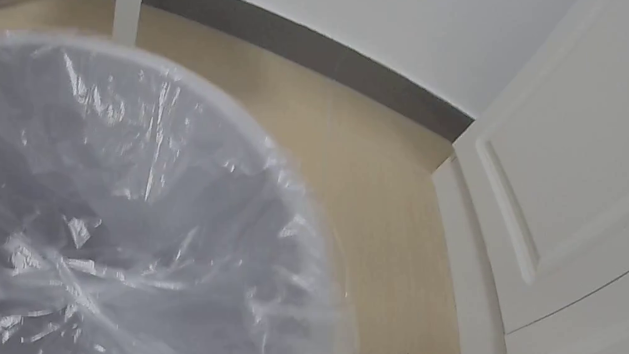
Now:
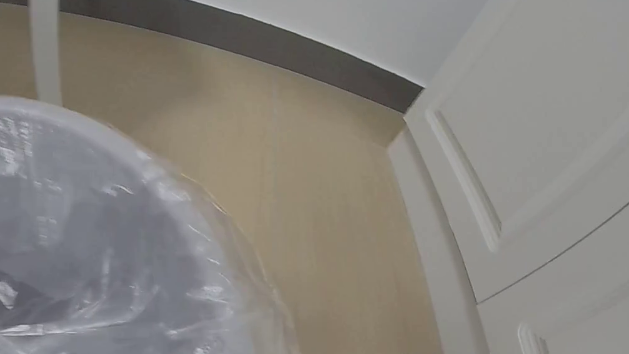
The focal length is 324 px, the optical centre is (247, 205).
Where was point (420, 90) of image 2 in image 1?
[471, 121]
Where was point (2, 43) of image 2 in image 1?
[74, 22]
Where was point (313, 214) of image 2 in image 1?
[354, 225]
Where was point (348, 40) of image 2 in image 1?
[406, 64]
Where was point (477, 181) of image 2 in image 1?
[519, 213]
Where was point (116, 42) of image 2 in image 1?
[183, 37]
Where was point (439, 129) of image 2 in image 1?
[488, 159]
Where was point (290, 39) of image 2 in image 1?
[350, 55]
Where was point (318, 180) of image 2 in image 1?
[363, 194]
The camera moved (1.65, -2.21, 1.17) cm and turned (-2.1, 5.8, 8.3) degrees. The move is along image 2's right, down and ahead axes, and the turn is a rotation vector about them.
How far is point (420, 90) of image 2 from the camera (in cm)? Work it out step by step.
Match in image 1: (471, 121)
Lens distortion: too large to triangulate
Depth ≈ 76.9 cm
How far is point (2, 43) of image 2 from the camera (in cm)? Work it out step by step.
Match in image 1: (74, 22)
Lens distortion: too large to triangulate
Depth ≈ 51.0 cm
